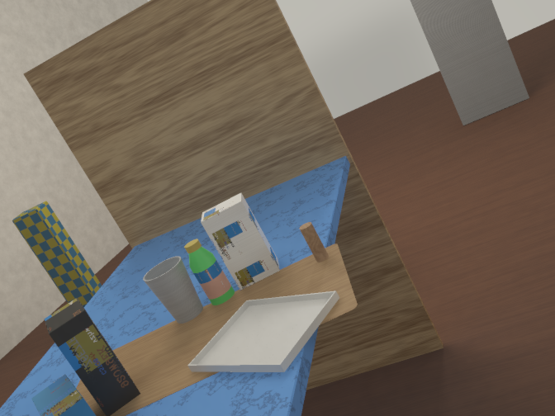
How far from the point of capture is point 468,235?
248.3 centimetres

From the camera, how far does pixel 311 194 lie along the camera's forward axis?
1578 millimetres

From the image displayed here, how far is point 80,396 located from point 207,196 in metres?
0.977

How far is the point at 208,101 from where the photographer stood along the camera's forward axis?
1.746 meters

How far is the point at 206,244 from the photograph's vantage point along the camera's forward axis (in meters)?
1.625

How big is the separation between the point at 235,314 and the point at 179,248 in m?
0.619

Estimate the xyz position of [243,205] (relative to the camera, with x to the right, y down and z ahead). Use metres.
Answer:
(-0.064, -0.004, 1.194)

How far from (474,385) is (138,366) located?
3.218 feet

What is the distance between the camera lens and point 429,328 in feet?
6.263

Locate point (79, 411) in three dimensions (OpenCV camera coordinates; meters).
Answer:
(-0.288, 0.296, 0.930)

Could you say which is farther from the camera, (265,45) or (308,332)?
(265,45)

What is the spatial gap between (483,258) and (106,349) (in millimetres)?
1609

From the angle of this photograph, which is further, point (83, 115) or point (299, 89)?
point (83, 115)

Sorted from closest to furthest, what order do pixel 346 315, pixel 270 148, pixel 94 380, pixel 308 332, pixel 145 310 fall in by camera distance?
1. pixel 308 332
2. pixel 94 380
3. pixel 145 310
4. pixel 270 148
5. pixel 346 315

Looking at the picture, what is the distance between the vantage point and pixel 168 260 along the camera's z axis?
1.261 meters

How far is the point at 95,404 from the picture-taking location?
109.6cm

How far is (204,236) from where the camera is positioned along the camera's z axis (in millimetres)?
1699
